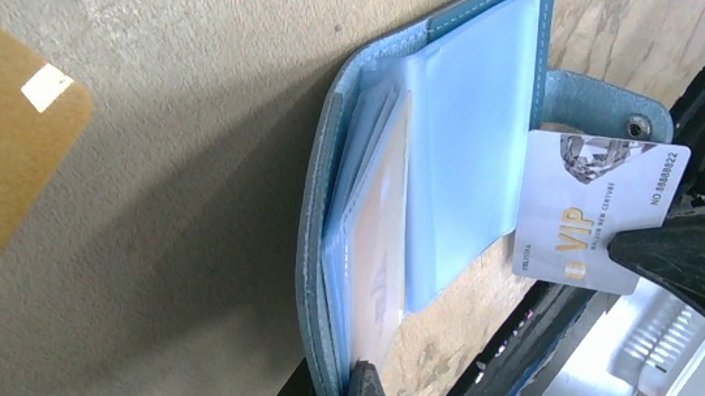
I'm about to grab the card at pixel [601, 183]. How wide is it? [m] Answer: 0.054 metres
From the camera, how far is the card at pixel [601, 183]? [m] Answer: 0.206 metres
